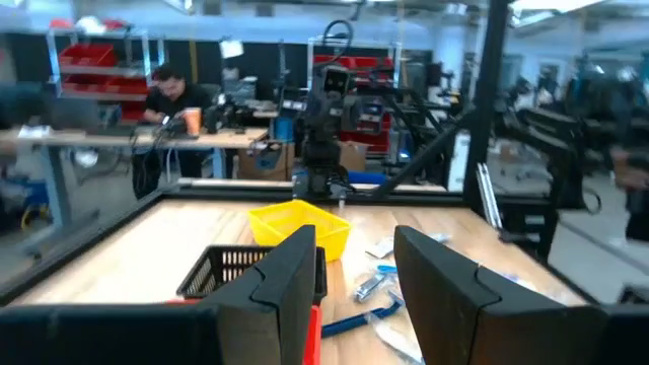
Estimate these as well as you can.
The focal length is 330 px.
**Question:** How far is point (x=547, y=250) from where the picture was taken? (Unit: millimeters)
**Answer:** 789mm or so.

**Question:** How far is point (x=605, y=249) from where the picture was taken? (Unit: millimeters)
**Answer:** 2373mm or so.

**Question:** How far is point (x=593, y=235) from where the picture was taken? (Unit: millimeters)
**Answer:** 2610mm or so.

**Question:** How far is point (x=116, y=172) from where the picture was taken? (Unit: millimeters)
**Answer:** 3804mm or so.

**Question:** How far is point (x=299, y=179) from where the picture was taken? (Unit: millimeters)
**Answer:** 811mm or so.

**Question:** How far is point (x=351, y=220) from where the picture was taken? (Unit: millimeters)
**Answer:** 675mm or so.

